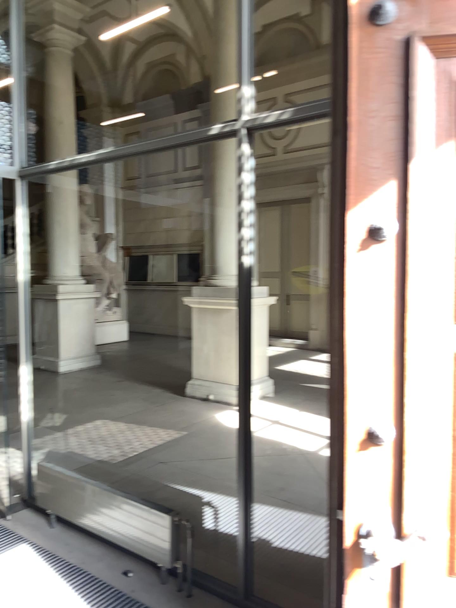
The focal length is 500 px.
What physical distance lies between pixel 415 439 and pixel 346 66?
0.95m

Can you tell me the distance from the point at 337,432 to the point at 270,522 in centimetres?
221

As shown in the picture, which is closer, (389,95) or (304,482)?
(389,95)

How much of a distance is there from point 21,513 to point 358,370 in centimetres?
301

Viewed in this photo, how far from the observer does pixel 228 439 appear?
482 cm

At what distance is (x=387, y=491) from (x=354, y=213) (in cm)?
71

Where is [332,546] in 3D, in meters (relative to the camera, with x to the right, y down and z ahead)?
(0.28, 0.67, 1.35)

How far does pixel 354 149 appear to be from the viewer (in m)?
1.27

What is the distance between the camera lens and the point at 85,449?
455 cm

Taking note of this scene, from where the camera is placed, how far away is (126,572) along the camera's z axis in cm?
273

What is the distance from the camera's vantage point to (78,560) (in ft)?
9.30

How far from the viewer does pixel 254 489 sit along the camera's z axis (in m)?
3.75

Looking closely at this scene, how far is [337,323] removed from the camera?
4.33 feet

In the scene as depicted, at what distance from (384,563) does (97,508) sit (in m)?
2.05

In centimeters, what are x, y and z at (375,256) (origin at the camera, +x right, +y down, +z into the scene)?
(37, -10, 127)

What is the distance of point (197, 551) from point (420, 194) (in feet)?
8.36

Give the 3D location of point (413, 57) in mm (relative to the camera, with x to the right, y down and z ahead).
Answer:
(451, -583, 1223)

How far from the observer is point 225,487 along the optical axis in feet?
12.5

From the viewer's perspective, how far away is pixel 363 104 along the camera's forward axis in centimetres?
126

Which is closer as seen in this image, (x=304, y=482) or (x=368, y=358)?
(x=368, y=358)
